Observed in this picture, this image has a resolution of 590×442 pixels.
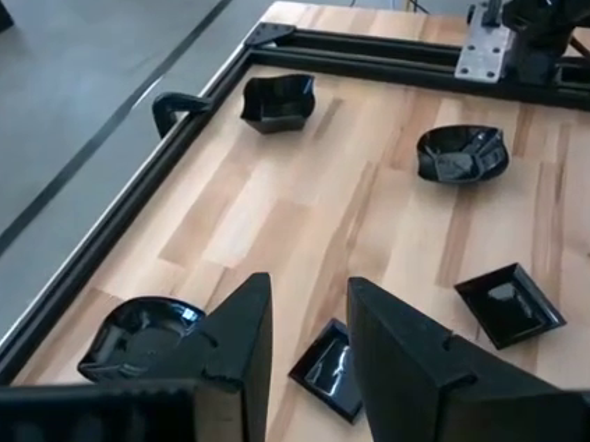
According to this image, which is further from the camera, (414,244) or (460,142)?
(460,142)

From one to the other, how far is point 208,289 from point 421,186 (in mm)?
246

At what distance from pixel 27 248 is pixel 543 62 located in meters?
1.665

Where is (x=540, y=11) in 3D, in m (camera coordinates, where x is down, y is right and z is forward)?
(-0.214, 0.250, 0.469)

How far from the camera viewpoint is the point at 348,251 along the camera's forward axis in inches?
17.38

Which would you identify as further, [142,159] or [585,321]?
[142,159]

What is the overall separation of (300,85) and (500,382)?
1.772ft

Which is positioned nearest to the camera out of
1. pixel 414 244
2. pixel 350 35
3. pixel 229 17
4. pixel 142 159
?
pixel 414 244

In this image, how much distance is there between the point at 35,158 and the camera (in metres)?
1.900

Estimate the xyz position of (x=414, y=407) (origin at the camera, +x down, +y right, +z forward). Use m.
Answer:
(0.028, 0.018, 0.070)

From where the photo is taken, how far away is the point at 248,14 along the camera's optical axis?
2.482m

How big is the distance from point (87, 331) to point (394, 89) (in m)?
0.456

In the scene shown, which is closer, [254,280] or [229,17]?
[254,280]

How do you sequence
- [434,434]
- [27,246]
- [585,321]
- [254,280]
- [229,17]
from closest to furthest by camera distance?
[434,434] < [254,280] < [585,321] < [27,246] < [229,17]

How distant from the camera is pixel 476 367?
6.6 cm

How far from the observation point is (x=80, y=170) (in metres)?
1.816

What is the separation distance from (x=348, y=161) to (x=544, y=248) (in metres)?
0.214

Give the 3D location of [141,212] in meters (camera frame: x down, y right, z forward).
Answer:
(-0.009, -0.172, 0.496)

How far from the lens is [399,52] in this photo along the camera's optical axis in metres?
0.622

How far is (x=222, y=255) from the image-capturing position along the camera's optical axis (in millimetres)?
452

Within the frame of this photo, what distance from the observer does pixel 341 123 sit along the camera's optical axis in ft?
1.834

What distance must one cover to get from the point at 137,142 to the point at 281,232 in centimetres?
161.1

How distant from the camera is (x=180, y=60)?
7.417ft
